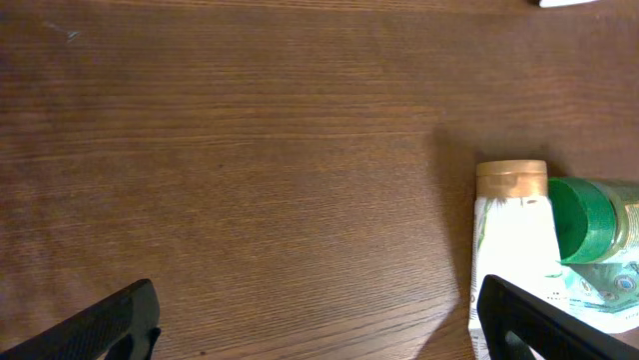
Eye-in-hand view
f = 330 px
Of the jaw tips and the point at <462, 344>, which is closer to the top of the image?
The jaw tips are closer to the top edge than the point at <462, 344>.
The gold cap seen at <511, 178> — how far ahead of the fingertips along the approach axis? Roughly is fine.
I'd say 0.15m.
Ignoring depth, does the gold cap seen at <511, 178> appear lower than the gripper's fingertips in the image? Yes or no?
No.
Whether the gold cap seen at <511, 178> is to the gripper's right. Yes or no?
Yes
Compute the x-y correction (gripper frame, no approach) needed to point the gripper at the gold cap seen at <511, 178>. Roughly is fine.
Move 0.14m to the right and 0.03m down.
